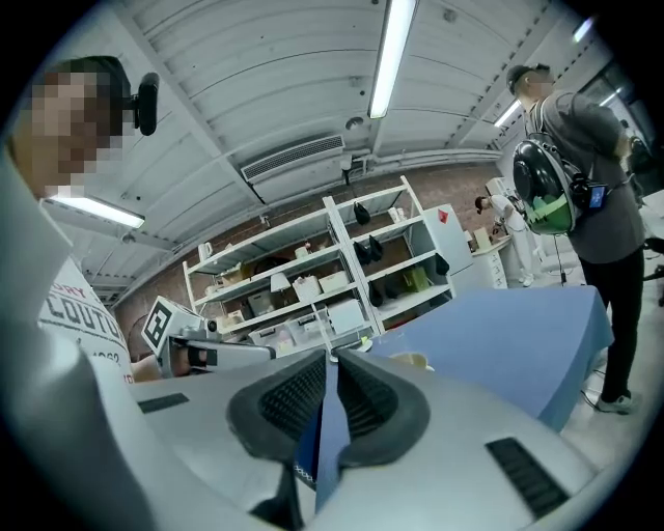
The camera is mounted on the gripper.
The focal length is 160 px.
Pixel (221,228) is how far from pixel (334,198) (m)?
1.83

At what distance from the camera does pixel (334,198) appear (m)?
2.27

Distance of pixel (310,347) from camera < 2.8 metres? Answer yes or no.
yes

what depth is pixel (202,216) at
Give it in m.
2.05

